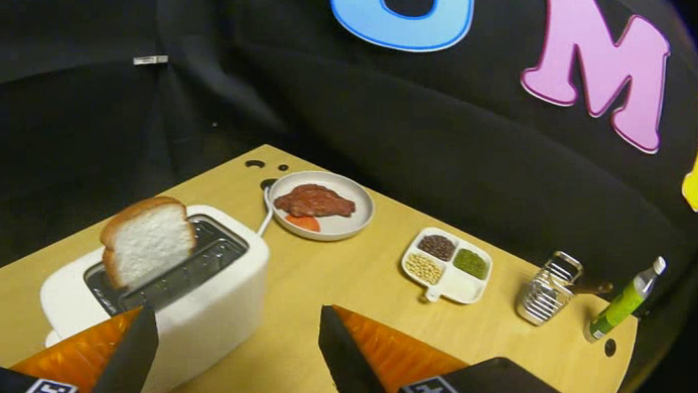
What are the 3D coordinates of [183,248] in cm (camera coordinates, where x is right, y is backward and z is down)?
(-14.5, -26.5, 5.5)

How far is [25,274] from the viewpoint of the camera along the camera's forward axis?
0.316 m

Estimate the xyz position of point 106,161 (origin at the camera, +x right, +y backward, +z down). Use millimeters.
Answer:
(-684, -754, -115)

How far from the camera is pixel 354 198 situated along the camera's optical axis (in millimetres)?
690

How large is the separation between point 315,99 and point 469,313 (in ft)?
2.026

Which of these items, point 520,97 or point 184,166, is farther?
point 184,166

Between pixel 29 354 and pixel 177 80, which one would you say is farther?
pixel 177 80

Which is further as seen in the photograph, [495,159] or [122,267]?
[495,159]

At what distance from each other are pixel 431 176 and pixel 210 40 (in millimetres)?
718

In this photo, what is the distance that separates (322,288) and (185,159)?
76.9cm

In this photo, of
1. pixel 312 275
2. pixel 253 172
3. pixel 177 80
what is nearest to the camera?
pixel 312 275

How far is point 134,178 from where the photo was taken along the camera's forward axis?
879 mm

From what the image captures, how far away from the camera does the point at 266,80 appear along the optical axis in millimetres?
788

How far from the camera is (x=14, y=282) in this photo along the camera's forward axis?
29.3 cm

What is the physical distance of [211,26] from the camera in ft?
2.450

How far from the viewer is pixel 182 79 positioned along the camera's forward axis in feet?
2.750

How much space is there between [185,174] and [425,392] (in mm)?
1104

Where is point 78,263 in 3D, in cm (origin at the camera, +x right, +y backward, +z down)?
(-23.6, -21.7, 7.5)

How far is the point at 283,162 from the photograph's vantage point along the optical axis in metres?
0.801

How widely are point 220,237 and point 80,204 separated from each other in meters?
0.753

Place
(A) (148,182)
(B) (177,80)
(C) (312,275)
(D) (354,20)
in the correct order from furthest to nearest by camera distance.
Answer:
(A) (148,182), (B) (177,80), (D) (354,20), (C) (312,275)

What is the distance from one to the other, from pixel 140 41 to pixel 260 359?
0.926m

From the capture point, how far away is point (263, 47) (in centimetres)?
73.5
